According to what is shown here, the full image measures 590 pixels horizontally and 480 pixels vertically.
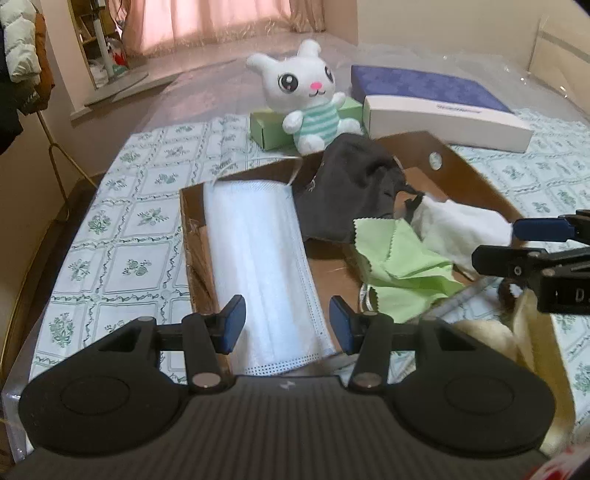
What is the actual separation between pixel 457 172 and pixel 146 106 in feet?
4.288

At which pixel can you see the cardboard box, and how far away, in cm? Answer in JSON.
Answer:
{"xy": [475, 177], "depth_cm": 27.3}

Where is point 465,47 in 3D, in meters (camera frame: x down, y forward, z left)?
(-0.976, 0.952, -0.931)

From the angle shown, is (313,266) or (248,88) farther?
(248,88)

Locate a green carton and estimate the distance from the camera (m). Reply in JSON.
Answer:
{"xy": [266, 129], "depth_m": 0.414}

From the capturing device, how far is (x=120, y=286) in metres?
0.276

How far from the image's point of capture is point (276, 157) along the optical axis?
420 millimetres

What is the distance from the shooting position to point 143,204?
368 mm

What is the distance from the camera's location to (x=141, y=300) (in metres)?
0.264

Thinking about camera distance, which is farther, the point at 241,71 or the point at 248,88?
the point at 241,71

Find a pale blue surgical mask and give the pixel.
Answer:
(257,258)

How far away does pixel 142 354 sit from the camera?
0.225 feet

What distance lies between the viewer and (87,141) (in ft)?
3.729

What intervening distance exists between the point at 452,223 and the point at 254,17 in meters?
1.884

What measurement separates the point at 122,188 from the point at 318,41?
1290 millimetres

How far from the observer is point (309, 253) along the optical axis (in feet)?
0.942

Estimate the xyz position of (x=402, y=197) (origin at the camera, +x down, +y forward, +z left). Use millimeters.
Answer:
(-47, 326, -146)

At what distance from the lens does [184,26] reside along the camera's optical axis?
137.0 centimetres

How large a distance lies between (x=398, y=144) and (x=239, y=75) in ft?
2.090
